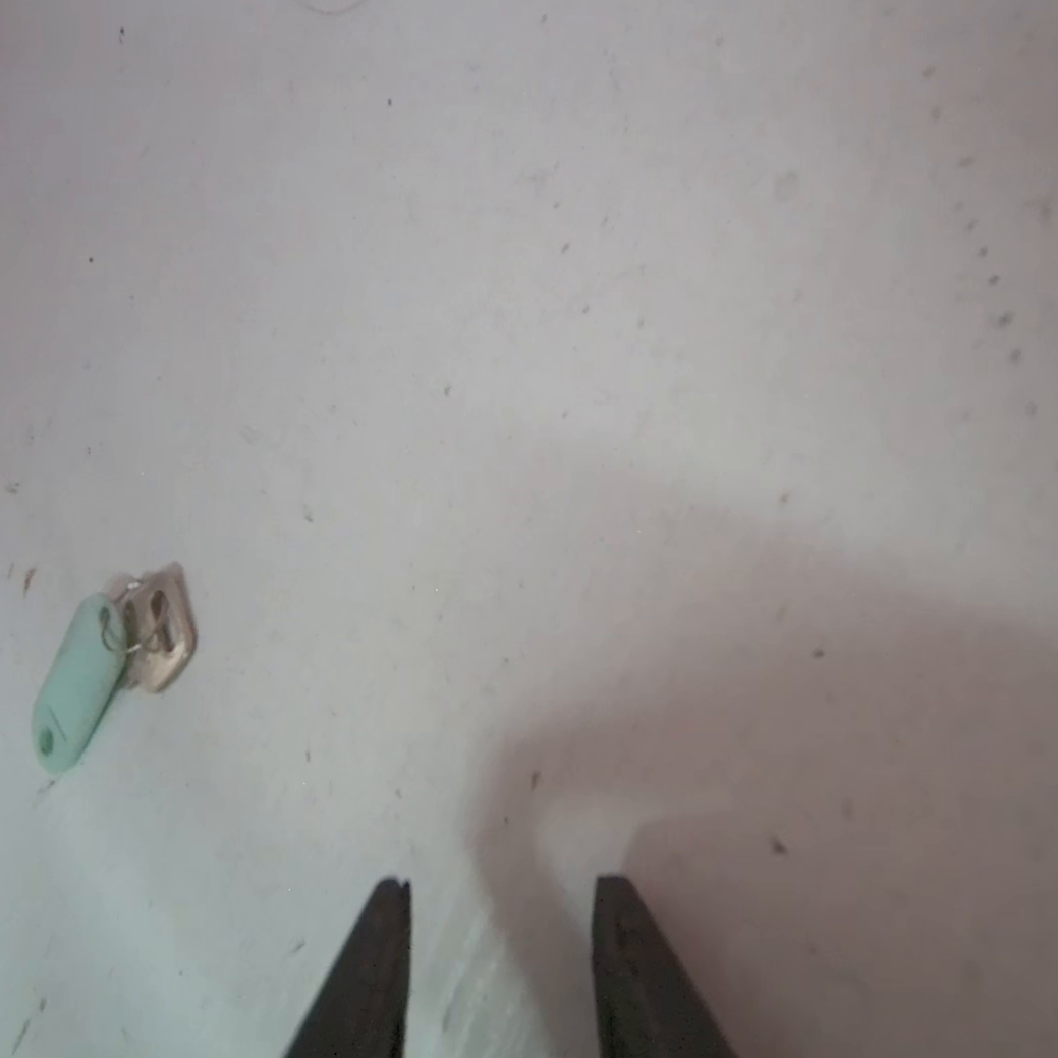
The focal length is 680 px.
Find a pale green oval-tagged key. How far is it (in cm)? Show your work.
Pixel: (87, 666)
Edge pixels: (42, 765), (115, 609)
Apparent size = √((115 − 42)² + (765 − 609)²) = 172 px
True size ≈ 4.7 cm
Depth = focal length × true size ÷ apparent size = 680 × 4.7 ÷ 172 = 18.6 cm
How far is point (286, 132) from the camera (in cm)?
17.7
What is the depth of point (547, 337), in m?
0.123
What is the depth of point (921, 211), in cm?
9.4
